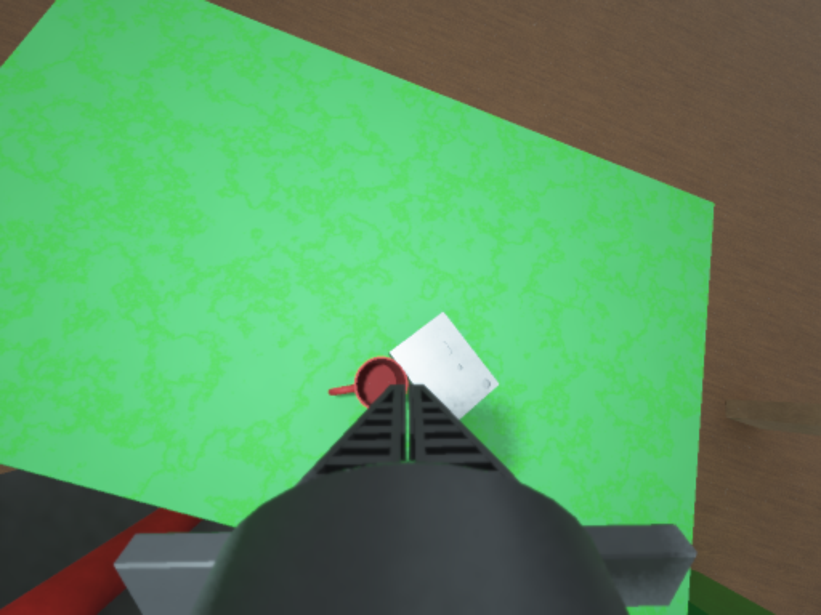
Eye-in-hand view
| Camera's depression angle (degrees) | 74 |
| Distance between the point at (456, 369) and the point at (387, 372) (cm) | 11.0 |
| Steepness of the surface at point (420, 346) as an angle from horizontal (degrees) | 0 |
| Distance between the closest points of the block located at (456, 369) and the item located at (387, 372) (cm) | 0.8 |
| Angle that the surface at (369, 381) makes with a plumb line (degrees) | 90 |
